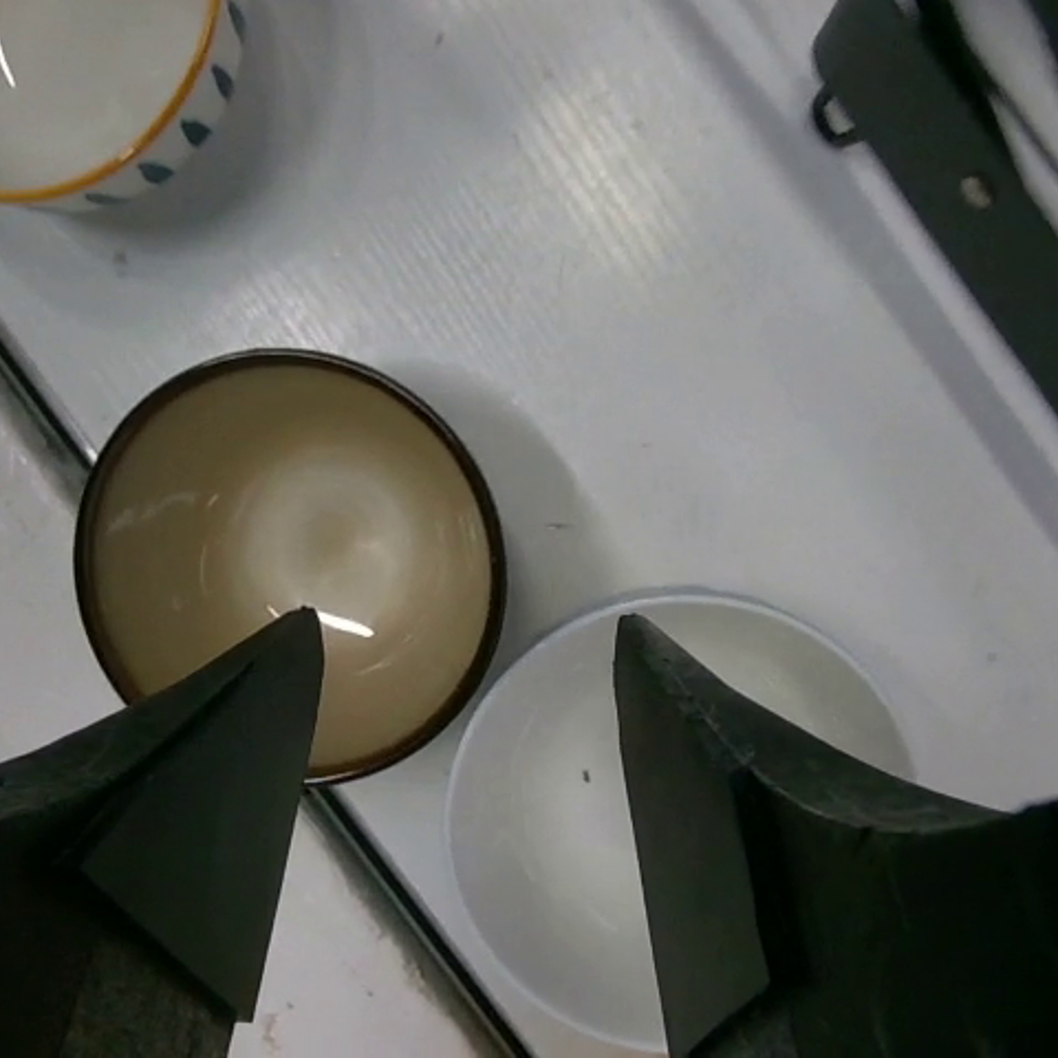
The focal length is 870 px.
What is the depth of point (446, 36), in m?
0.253
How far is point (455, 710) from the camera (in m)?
0.222
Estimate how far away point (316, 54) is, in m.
0.257
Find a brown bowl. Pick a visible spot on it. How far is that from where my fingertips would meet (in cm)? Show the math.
Where the fingertips would meet: pixel (462, 632), depth ≈ 14.9 cm
Brown bowl: pixel (289, 563), depth ≈ 27.3 cm
Forward = object depth - fingertip depth = 27.3 - 14.9 = 12.4 cm
Right of the fingertips ≈ -5.9 cm
Down from the fingertips ≈ -0.6 cm
Distance = sqrt(forward^2 + right^2 + down^2) = sqrt(12.4^2 + (-5.9)^2 + (-0.6)^2) = 13.7 cm
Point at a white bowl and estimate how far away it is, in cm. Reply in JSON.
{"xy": [543, 860], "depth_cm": 26.9}
